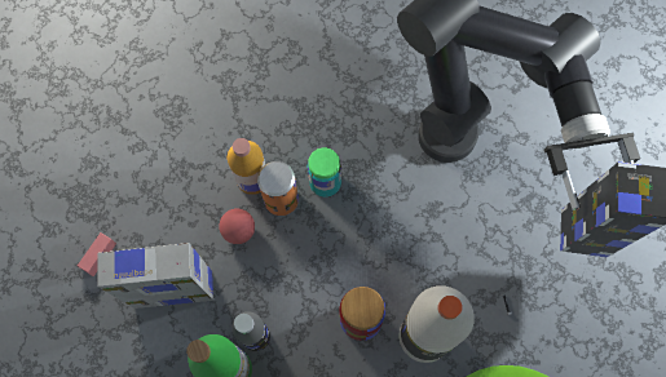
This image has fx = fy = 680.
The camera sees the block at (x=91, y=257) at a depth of 1.24 m.
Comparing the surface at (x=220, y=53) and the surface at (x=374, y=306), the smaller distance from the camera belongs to the surface at (x=374, y=306).
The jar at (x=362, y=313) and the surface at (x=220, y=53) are 0.64 m apart.
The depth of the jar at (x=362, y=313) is 1.10 m.
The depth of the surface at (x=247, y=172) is 1.20 m.
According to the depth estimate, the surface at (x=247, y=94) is 1.38 m from the camera.
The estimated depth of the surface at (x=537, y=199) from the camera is 1.30 m.
